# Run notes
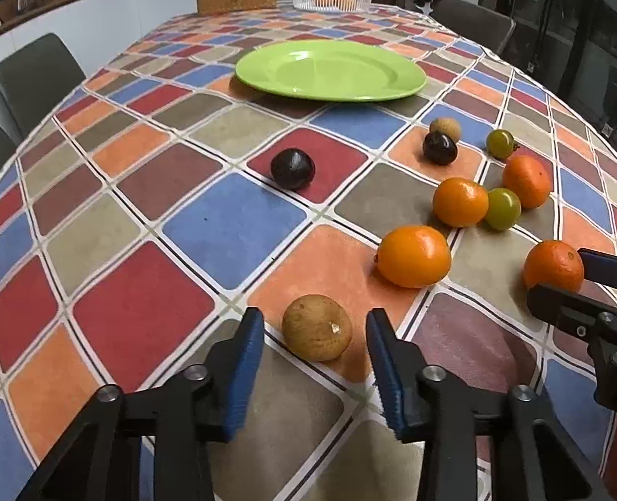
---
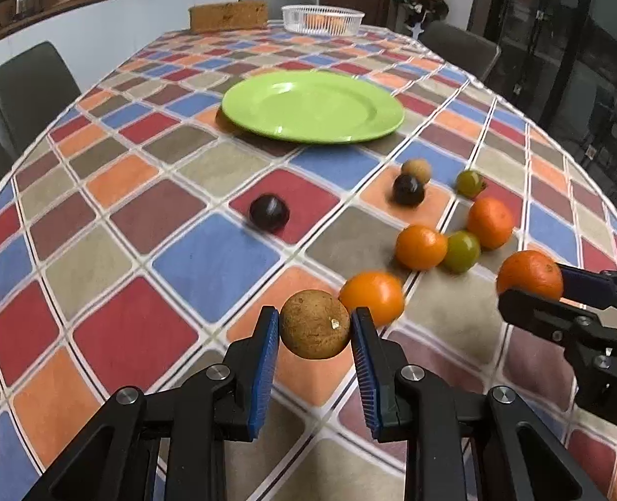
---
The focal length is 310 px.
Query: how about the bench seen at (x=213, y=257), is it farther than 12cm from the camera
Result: yes
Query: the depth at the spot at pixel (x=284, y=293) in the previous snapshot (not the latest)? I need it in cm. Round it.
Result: 15cm
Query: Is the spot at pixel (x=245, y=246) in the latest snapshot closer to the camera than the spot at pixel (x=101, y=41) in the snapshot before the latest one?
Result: yes
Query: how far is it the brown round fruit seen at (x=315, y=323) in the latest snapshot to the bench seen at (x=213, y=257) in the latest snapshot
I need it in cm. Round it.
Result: 12cm
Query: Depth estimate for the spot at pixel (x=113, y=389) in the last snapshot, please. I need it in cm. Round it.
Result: 14cm
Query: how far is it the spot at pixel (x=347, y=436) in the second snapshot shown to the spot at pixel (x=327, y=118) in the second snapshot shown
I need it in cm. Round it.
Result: 32cm
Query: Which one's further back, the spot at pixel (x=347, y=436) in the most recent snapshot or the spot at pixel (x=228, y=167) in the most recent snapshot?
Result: the spot at pixel (x=228, y=167) in the most recent snapshot
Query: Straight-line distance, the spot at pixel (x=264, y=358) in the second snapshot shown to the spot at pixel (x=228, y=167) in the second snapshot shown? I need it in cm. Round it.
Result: 22cm
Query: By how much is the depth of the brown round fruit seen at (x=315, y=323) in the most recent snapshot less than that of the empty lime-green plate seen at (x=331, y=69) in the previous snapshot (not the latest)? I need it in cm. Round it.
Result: 22cm
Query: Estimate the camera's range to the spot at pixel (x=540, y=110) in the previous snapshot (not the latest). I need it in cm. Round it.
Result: 33cm
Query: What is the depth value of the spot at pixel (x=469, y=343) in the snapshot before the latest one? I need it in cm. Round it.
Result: 13cm
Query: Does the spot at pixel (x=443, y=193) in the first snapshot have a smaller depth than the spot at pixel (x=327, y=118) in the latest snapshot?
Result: yes
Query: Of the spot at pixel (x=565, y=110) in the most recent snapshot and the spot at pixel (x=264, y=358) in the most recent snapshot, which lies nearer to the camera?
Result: the spot at pixel (x=264, y=358) in the most recent snapshot
